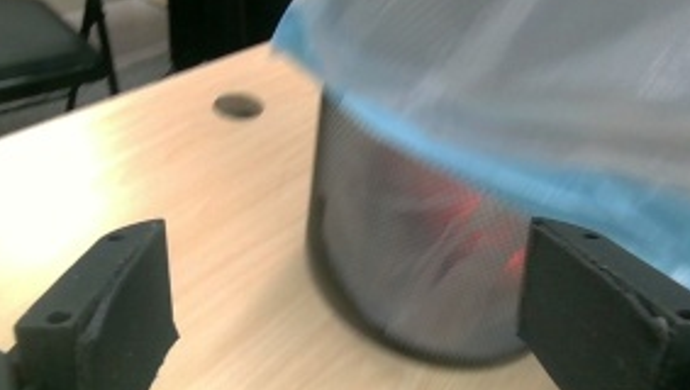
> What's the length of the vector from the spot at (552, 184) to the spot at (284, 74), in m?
I'd say 0.455 m.
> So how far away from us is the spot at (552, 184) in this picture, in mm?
Its depth is about 178 mm.
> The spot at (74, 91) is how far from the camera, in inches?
Somewhere near 51.1 in.
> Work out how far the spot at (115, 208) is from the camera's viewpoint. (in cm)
38.2 cm from the camera.
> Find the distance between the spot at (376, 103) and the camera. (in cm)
It's 21.7 cm away.
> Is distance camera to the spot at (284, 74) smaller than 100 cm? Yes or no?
Yes
